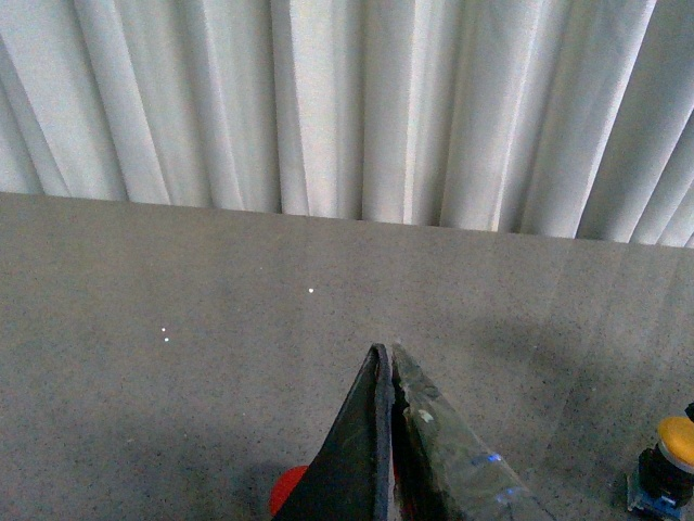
the pale curtain at (x=325, y=109) depth estimate = 61 cm
the spot at (x=479, y=138) depth value = 60 cm
nearest to cam (the spot at (x=545, y=308)|the spot at (x=372, y=261)) = the spot at (x=545, y=308)
closer to camera (the spot at (x=272, y=502) vs the spot at (x=360, y=334)) = the spot at (x=272, y=502)
depth reading for the spot at (x=86, y=428) = 37 cm
camera-to-spot at (x=419, y=198) distance = 69 cm
